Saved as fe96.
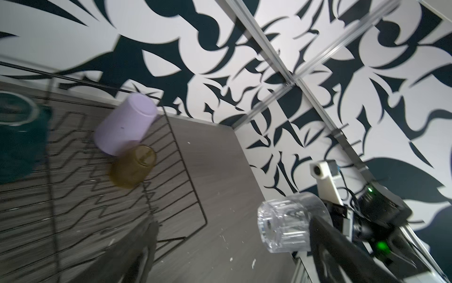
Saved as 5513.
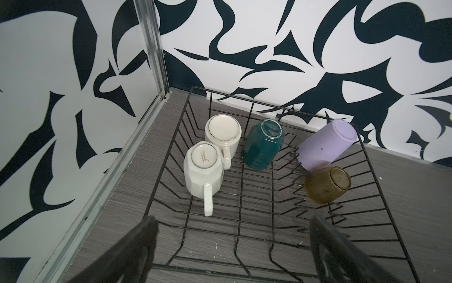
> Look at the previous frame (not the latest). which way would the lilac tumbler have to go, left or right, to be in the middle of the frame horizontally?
right
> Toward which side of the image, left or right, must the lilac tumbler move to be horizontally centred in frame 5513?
left
